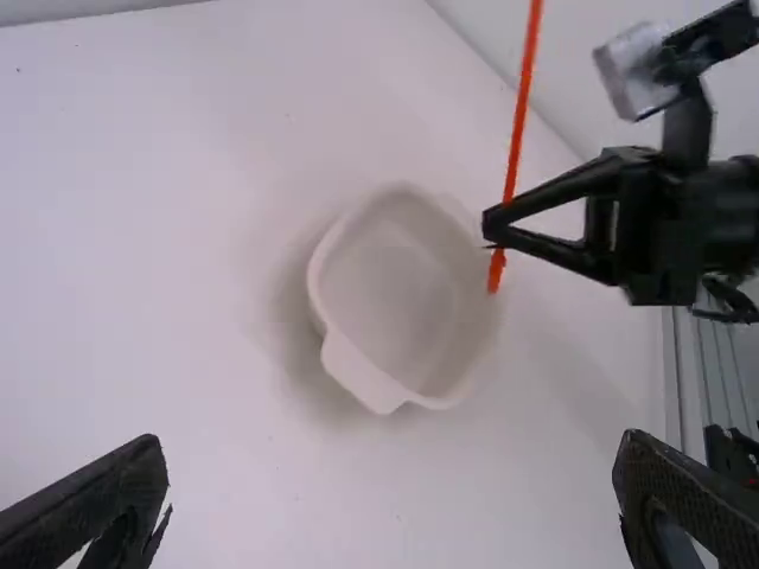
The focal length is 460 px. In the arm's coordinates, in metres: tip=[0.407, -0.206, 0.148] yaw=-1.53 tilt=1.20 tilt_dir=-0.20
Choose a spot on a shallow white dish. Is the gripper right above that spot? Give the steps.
Shallow white dish: at (401, 305)
Where the gripper would land: (197, 568)
Gap right in the image ≈ 0.114 m
Gap up in the image ≈ 0.193 m
Image right, in the arm's axes = (cos(yaw), sin(yaw)) = (cos(-1.53), sin(-1.53)) = (0.041, -0.999)
Image up, in the arm's axes = (-sin(yaw), cos(yaw)) = (0.999, 0.041)
Move = gap right · image right + gap up · image up = 0.114 · (0.041, -0.999) + 0.193 · (0.999, 0.041) = (0.197, -0.106) m
New position = tip + move = (0.407, -0.206) + (0.197, -0.106) = (0.604, -0.312) m
Length of the move = √(0.197² + (-0.106)²) = 0.224 m
Lined up (within 0.02 m)? 0.224 ≥ 0.02, so no
